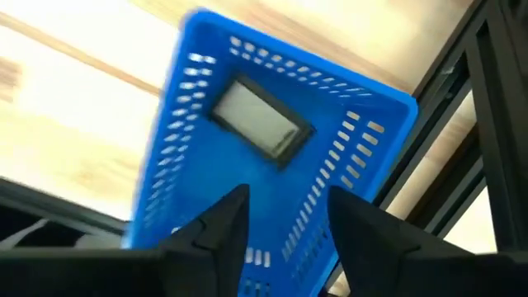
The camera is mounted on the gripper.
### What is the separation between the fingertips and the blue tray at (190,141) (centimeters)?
9.4

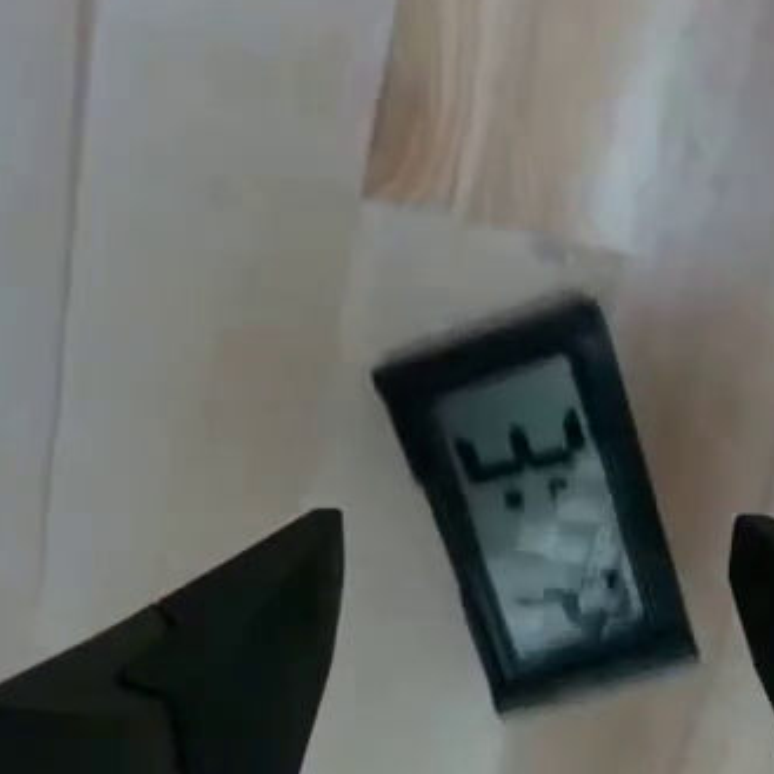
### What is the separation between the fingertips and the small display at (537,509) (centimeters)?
1.2

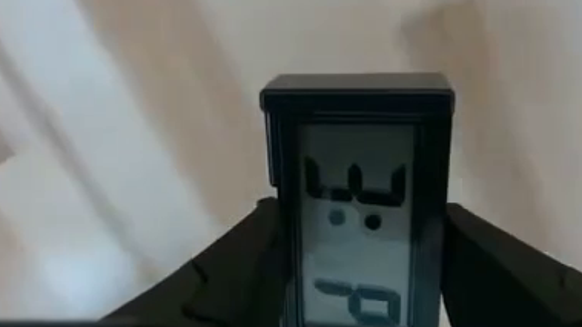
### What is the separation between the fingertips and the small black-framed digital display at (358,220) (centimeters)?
1.2

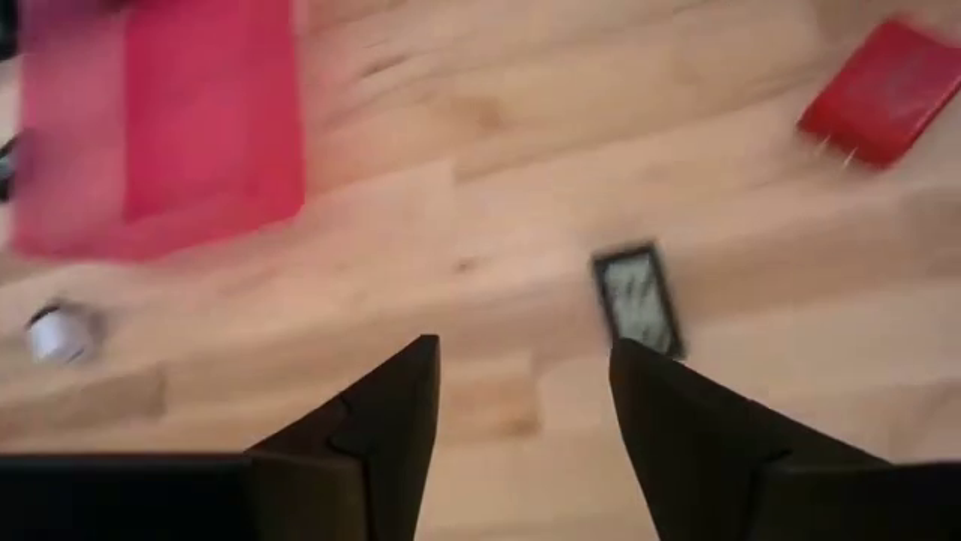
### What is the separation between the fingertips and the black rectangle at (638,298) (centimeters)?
16.1

